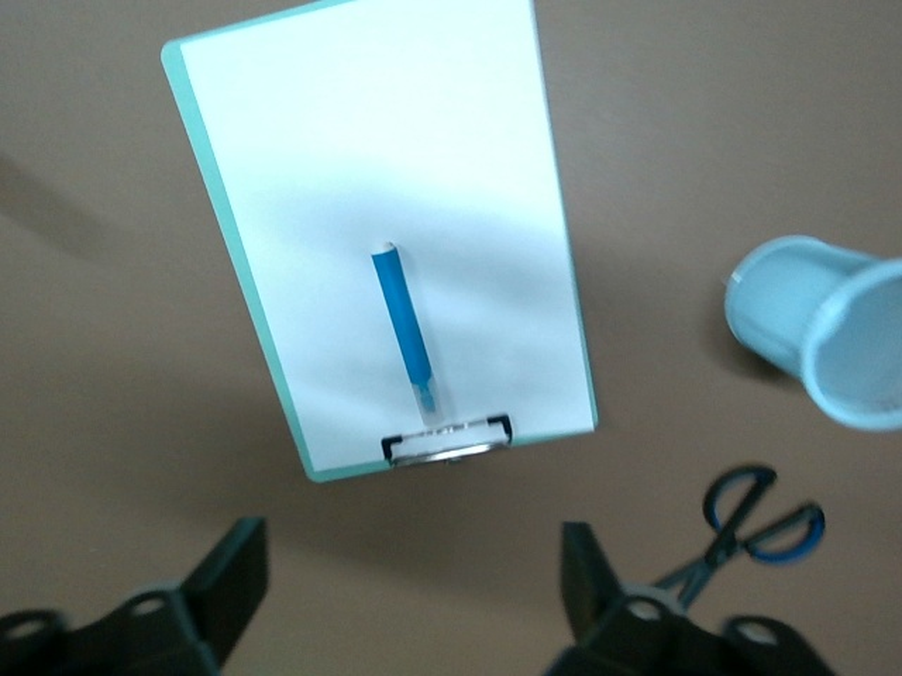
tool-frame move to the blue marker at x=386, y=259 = 3 cm to the left, 9 cm up, 20 cm forward
